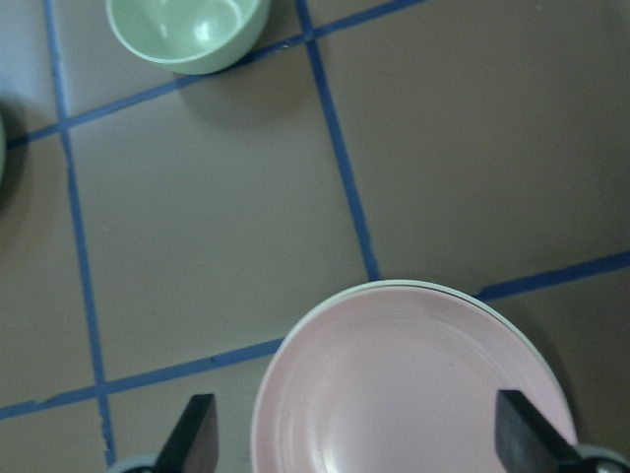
Projected onto the approach axis, the distance from the fingertips to the pink plate at column 384, row 381 comes to 6.2 inches.
Measured sideways from the fingers, the position of the pink plate at column 384, row 381 is 1.3 inches to the right.
